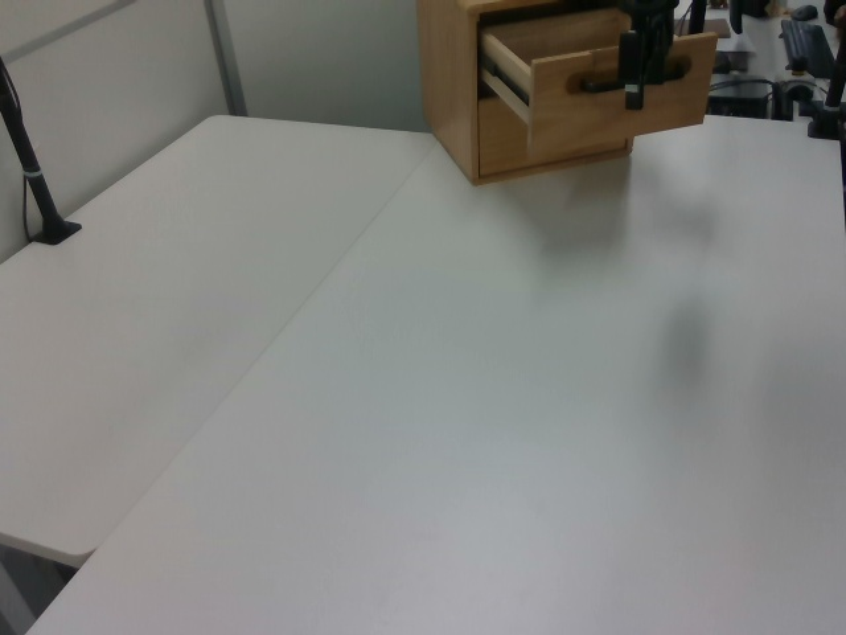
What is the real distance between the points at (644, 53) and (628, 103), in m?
0.064
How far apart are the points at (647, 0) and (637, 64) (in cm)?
7.5
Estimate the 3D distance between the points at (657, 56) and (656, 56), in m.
0.002
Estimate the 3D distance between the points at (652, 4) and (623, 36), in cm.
5.0
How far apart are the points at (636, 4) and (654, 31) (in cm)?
4.6
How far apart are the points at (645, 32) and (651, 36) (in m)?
0.019
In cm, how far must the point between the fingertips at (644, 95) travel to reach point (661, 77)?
4.6
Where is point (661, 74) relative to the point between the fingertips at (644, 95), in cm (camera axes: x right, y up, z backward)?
2.8, 3.4, -1.7
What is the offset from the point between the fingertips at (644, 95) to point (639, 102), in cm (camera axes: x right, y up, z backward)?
-1.9, -2.0, 4.3
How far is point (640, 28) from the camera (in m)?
1.001
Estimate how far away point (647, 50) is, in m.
1.022
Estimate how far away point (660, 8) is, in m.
0.983
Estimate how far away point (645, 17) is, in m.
0.991
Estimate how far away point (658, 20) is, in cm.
103.0
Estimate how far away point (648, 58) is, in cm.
101.3
